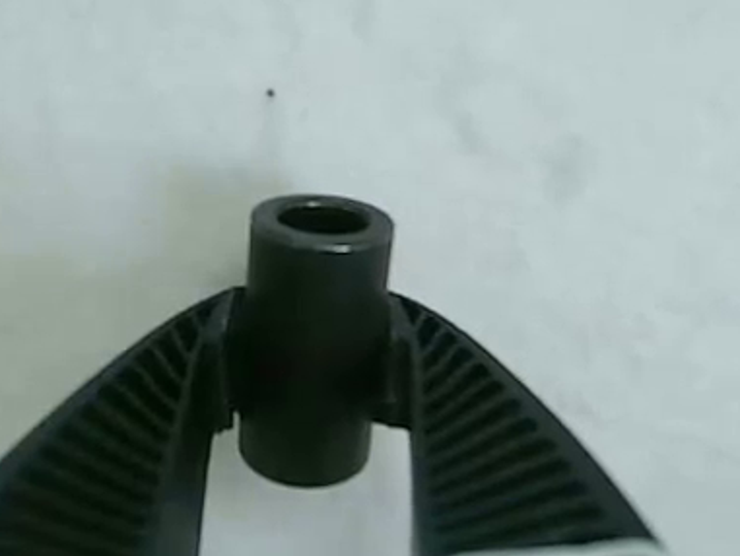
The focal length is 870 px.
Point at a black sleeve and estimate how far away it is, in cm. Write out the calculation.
Pixel: (317, 255)
Edges: (311, 195), (311, 486)
Size in pixels = 486 - 195 = 291 px
True size: about 4.0 cm
Depth = focal length * true size / size in pixels = 870 * 4.0 / 291 = 12.0 cm
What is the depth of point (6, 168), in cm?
13.3
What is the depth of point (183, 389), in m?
0.10
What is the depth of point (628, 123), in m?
0.13
